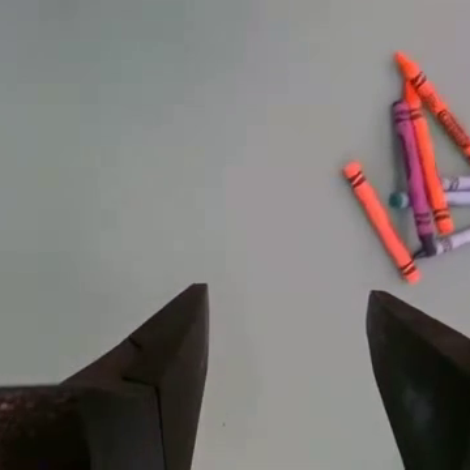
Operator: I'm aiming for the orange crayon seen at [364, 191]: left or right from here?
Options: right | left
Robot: right
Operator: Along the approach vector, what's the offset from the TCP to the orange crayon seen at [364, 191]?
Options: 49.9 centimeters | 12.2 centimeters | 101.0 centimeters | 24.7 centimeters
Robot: 12.2 centimeters
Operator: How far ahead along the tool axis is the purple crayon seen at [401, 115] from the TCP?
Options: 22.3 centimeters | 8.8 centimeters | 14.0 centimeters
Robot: 14.0 centimeters
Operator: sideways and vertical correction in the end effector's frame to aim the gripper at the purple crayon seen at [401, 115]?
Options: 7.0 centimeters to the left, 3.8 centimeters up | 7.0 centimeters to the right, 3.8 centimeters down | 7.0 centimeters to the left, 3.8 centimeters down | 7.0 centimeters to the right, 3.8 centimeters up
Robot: 7.0 centimeters to the right, 3.8 centimeters up
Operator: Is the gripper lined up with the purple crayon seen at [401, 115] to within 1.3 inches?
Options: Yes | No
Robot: No
